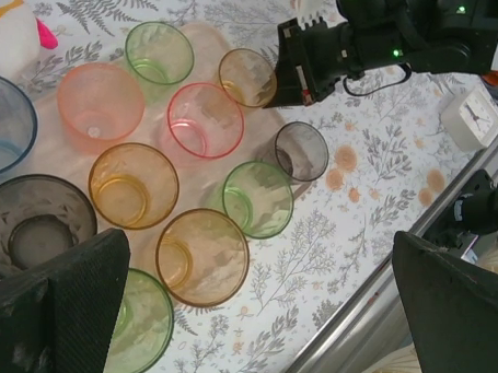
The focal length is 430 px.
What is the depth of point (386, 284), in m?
0.615
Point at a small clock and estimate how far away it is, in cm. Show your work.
Pixel: (472, 118)
Edges: (457, 96), (489, 145)
Apparent span = √((489 - 457)² + (145 - 96)²) = 59 px
Real span ≈ 9.8 cm
Distance from the camera = focal length × real span / apparent span = 430 × 9.8 / 59 = 71.4 cm
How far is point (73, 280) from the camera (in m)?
0.106
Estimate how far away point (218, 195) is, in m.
0.531
